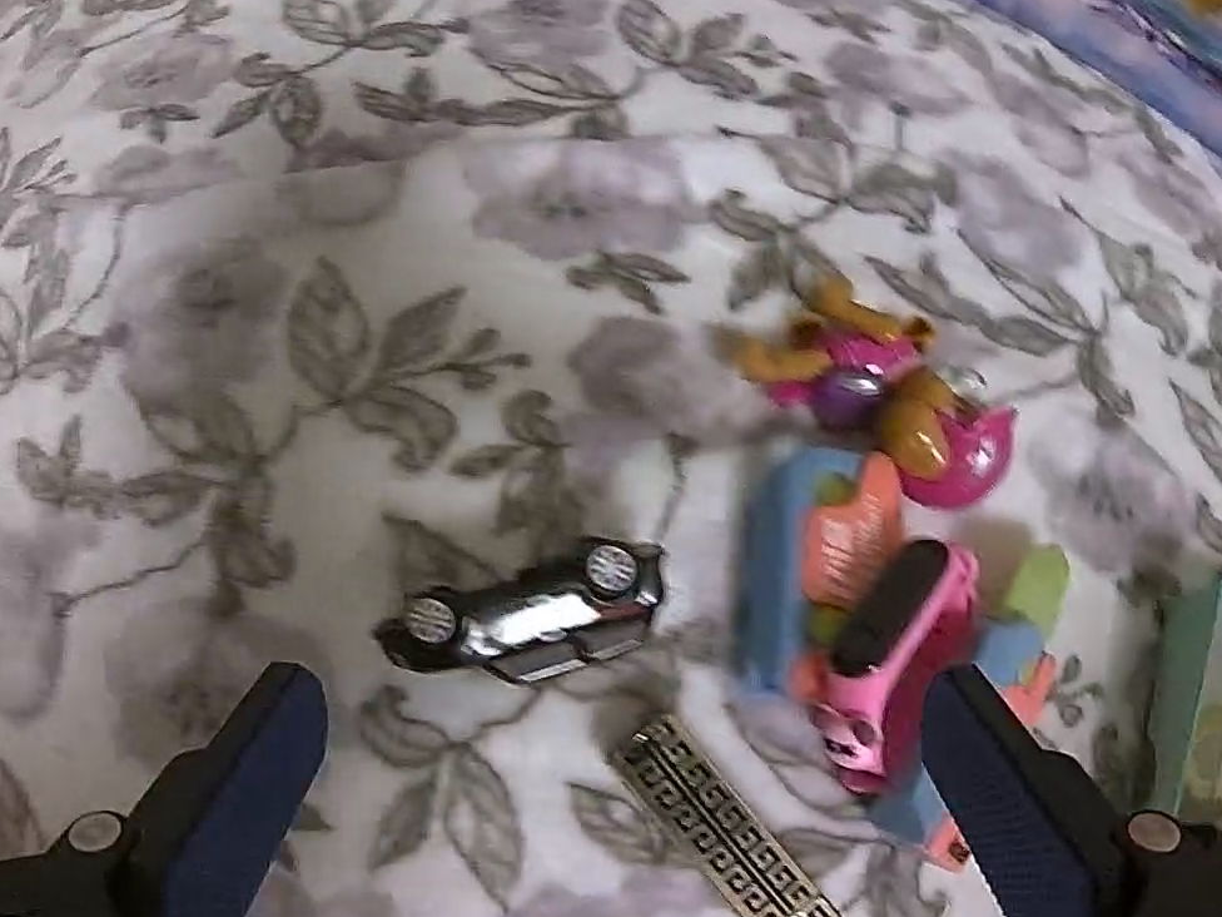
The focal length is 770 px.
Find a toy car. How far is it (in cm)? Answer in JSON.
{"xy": [582, 606], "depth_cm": 17.6}
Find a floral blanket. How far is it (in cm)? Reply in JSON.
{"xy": [283, 228], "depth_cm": 23.6}
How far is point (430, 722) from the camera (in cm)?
19.1
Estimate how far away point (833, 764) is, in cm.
19.6
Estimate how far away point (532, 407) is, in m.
0.23
